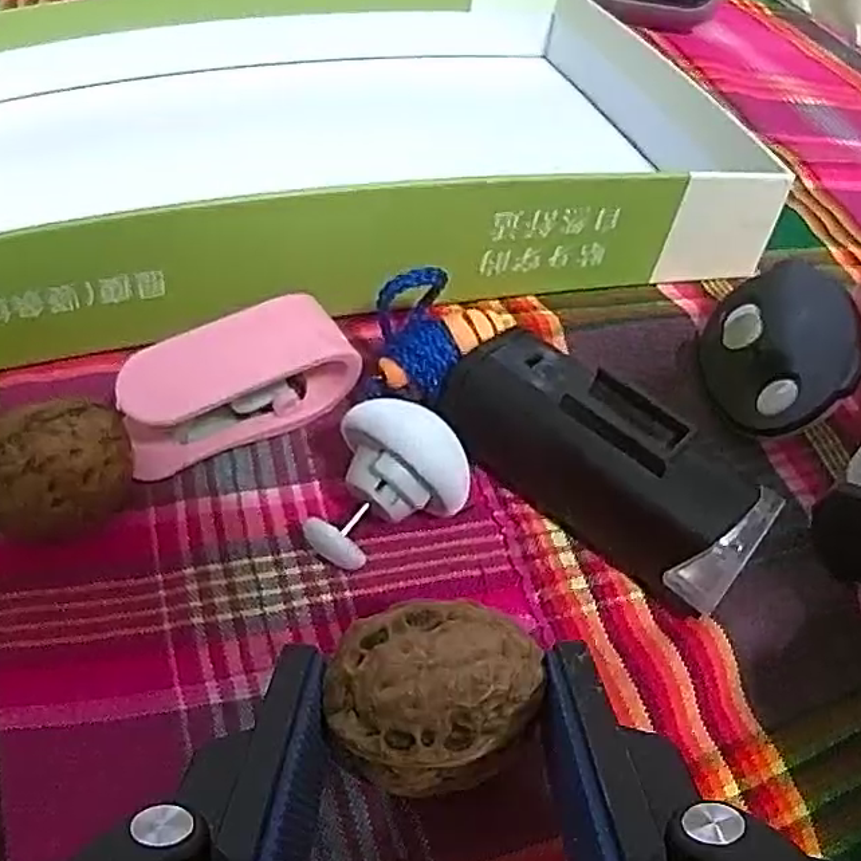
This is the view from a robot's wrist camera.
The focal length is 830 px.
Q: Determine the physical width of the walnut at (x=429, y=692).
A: 0.030 metres
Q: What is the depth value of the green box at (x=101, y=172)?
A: 0.217 metres
